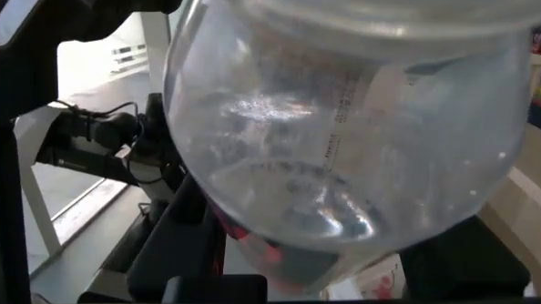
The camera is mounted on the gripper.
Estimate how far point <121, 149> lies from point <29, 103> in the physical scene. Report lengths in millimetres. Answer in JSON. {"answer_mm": 380}
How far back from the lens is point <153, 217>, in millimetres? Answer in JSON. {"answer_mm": 661}
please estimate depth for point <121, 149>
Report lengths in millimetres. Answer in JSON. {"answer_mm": 590}
